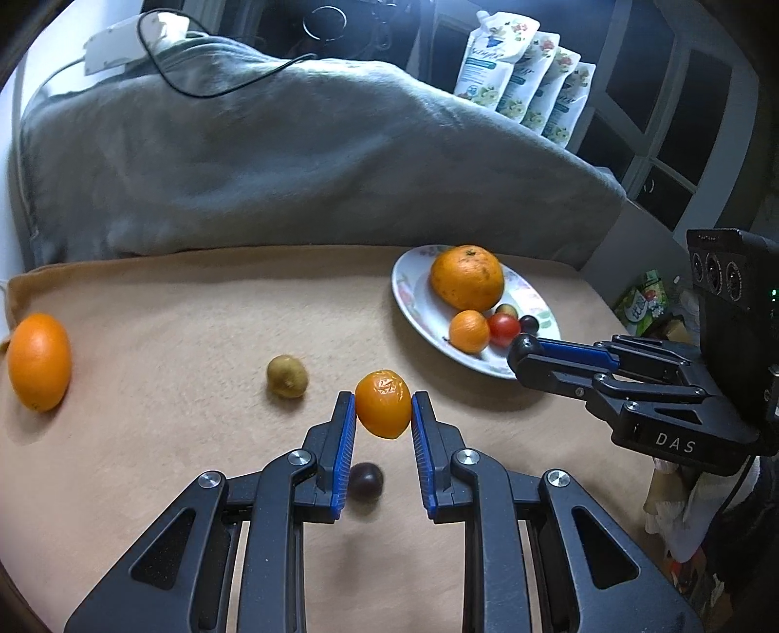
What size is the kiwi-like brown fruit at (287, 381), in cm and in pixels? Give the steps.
Physical span ≈ 2.9 cm
Opposite edges: (287, 354), (287, 400)
Apparent span = 400 - 354 = 46 px
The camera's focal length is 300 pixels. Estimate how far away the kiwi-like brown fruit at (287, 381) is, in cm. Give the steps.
Depth = focal length × physical span / apparent span = 300 × 2.9 / 46 = 18.9 cm
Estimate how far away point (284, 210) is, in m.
0.229
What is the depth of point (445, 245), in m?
0.326
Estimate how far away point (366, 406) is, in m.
0.116
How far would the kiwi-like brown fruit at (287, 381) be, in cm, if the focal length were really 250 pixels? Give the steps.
Depth = focal length × physical span / apparent span = 250 × 2.9 / 46 = 15.8 cm
